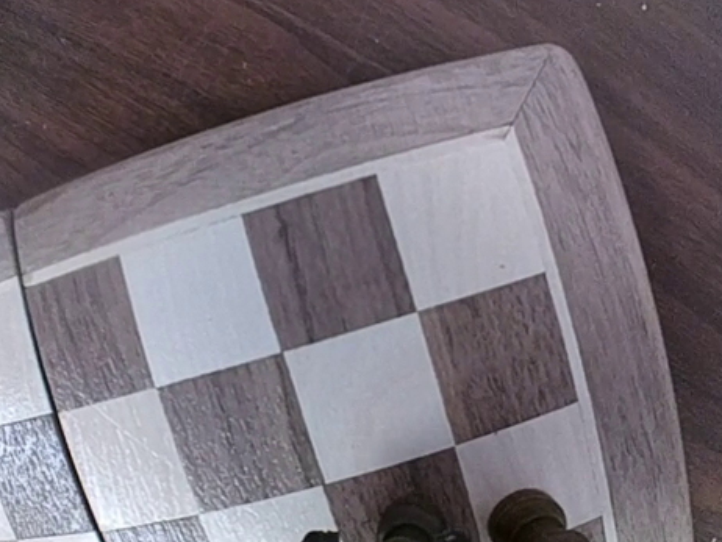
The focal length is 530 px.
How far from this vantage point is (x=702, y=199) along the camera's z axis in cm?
13.7

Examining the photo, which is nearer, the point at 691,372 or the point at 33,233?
the point at 33,233

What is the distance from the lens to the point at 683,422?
0.440 feet

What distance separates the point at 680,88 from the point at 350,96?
0.351 ft

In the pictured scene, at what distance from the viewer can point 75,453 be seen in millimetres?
109

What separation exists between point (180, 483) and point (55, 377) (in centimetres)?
3.9

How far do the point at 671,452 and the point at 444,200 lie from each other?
83 mm

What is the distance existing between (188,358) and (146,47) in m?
0.093

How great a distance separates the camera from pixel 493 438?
0.360 feet

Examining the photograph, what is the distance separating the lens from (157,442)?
0.109m

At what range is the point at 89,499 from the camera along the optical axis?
0.108 m

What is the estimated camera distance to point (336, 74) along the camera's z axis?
0.454 feet

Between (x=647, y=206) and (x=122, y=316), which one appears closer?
(x=122, y=316)

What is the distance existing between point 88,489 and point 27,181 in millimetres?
91

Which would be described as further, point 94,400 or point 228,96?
point 228,96

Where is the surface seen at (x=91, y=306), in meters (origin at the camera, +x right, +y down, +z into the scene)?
(-0.061, 0.008, 0.110)

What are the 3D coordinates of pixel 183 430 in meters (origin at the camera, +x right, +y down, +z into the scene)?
(-0.039, 0.035, 0.109)

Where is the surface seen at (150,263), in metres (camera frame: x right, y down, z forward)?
(-0.046, -0.002, 0.111)

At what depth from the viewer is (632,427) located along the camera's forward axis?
110 millimetres

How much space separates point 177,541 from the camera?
0.354 feet
